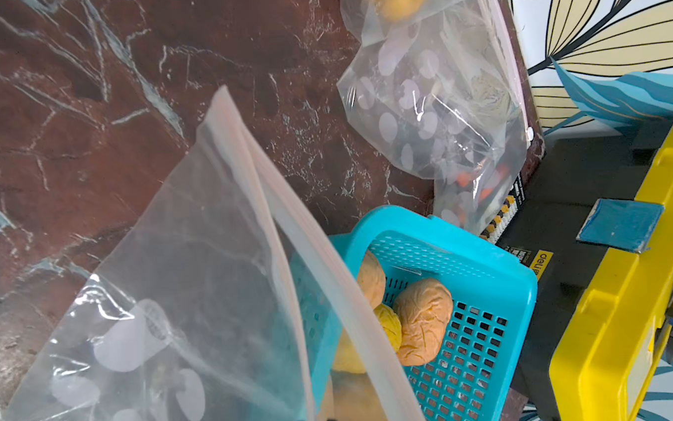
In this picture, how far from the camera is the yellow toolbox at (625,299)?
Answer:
340 mm
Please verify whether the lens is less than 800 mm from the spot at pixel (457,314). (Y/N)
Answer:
Y
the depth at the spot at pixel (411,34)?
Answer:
327 mm
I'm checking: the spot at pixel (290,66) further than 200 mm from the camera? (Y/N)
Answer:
Y
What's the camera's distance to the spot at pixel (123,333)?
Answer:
203 mm
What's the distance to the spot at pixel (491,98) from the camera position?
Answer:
392 mm
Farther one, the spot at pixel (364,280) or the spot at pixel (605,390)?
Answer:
the spot at pixel (605,390)
